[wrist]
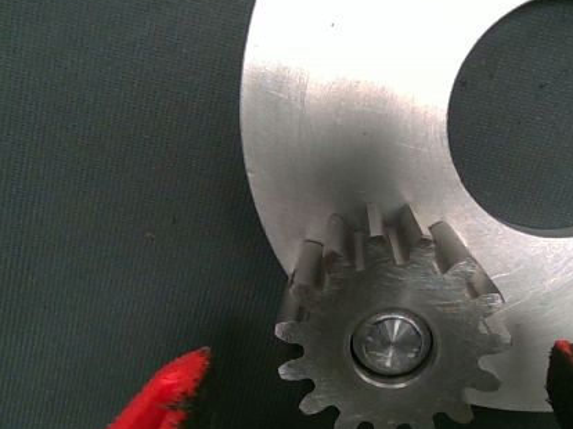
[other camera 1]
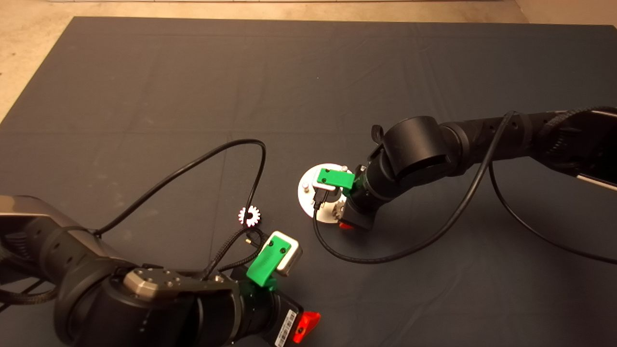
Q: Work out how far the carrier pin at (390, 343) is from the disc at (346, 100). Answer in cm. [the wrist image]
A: 5.1 cm
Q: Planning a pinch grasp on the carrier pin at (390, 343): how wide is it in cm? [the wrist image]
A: 1.4 cm
